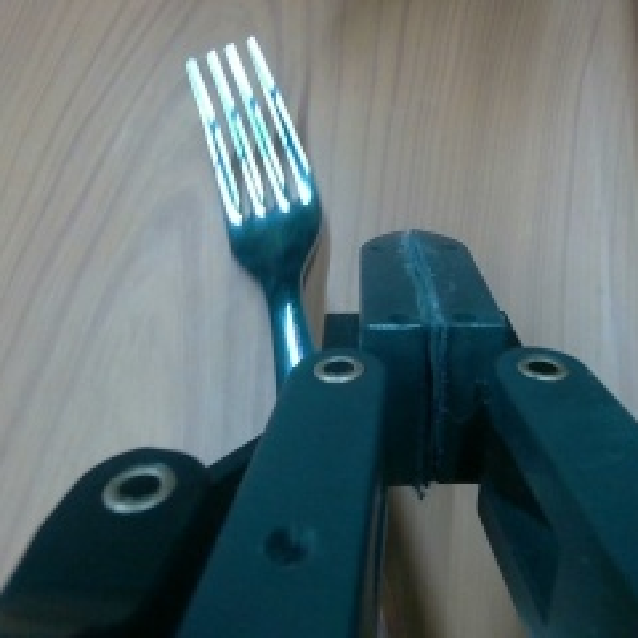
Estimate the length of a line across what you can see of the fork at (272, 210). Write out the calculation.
True size ≈ 2.4 cm
Edges: (226, 222), (317, 200)
Apparent size = √((317 - 226)² + (222 - 200)²) = 94 px
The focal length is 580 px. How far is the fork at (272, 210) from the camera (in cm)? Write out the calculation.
Depth = focal length · true size / apparent size = 580 · 2.4 / 94 = 14.8 cm
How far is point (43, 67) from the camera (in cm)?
18.7
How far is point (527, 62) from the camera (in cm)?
14.9
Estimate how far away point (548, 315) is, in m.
0.12
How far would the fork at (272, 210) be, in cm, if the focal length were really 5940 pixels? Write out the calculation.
Depth = focal length · true size / apparent size = 5940 · 2.4 / 94 = 151.7 cm
